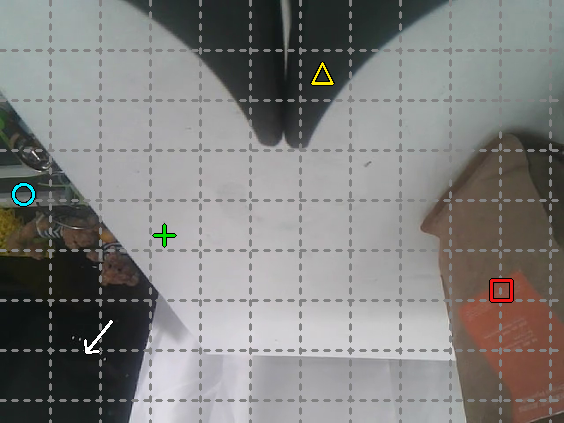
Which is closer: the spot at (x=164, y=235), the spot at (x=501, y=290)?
The spot at (x=501, y=290).
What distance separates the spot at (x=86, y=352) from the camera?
~116.9 cm.
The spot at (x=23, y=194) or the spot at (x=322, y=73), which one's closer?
The spot at (x=322, y=73).
